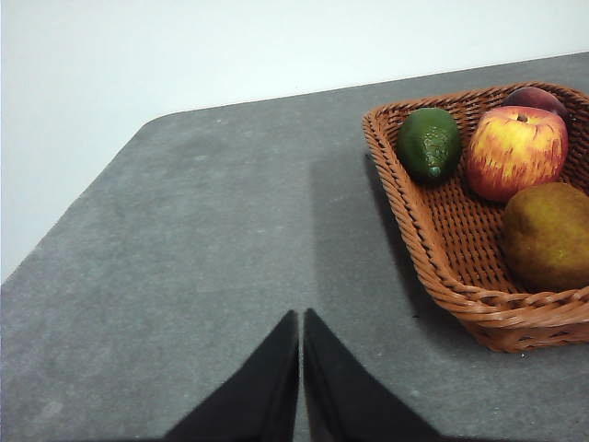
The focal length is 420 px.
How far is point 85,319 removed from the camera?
1.019 ft

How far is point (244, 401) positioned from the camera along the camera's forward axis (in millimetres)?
77

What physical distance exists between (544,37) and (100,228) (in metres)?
0.706

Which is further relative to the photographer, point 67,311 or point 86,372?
point 67,311

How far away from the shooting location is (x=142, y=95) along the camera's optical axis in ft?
2.280

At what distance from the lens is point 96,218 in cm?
43.7

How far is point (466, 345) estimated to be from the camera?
0.244 m

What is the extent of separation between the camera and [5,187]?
0.782 metres

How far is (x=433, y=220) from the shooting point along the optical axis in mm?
333

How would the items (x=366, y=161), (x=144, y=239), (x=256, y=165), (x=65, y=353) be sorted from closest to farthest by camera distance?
1. (x=65, y=353)
2. (x=144, y=239)
3. (x=366, y=161)
4. (x=256, y=165)

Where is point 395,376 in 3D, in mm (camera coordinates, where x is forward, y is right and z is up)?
(234, 52, -86)

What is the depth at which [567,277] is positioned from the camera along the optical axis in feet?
0.759

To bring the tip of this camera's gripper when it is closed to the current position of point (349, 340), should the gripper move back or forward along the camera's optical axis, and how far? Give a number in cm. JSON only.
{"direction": "forward", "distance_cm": 13.6}

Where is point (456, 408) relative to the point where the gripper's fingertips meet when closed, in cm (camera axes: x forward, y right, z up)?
(9.1, 7.8, -6.6)

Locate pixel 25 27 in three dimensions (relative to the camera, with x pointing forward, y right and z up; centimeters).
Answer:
(63.3, -42.0, 29.6)

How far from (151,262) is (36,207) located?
23.45 inches

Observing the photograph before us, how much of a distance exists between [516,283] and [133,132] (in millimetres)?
660

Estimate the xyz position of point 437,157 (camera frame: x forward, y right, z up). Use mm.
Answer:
(348, 113, 54)

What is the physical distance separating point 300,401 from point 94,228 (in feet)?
0.969

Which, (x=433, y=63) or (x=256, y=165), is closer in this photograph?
(x=256, y=165)

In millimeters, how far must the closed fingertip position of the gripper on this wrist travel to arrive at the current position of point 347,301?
169

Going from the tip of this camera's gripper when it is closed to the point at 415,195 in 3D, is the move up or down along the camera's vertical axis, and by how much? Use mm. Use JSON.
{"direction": "up", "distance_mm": 51}

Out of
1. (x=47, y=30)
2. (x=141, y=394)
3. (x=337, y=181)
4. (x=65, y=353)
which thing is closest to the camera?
(x=141, y=394)

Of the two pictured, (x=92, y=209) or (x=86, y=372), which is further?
(x=92, y=209)

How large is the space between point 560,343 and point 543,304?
2.22 inches

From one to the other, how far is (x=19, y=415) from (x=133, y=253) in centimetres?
15.4

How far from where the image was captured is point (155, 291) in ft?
1.066
